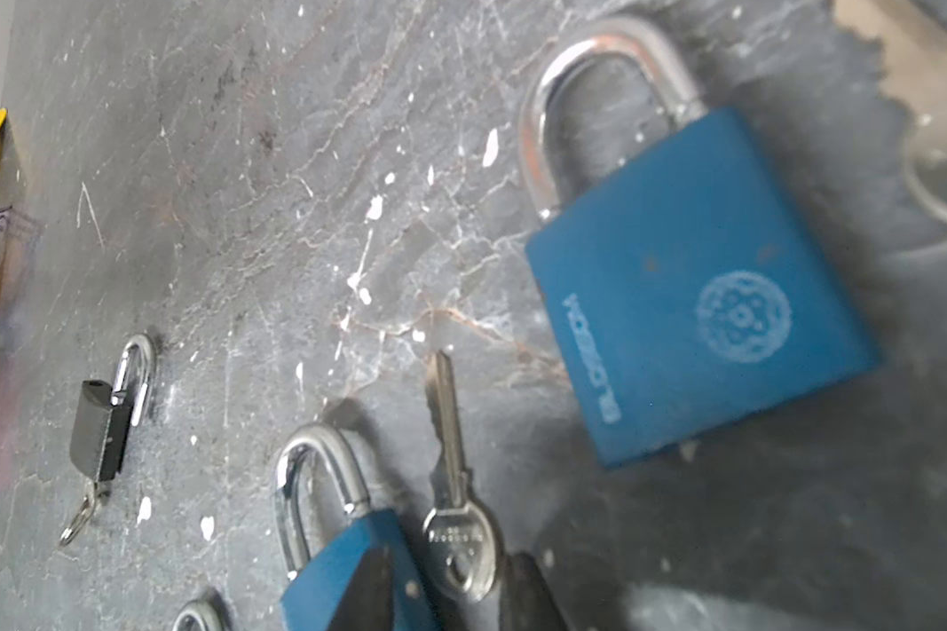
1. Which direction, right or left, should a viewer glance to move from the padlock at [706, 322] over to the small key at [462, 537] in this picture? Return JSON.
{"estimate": "left"}
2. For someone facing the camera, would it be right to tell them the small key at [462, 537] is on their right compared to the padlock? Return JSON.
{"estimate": "yes"}
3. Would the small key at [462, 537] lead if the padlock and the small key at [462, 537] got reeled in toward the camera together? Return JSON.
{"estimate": "no"}
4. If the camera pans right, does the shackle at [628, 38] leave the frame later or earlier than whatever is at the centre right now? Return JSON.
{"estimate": "later"}
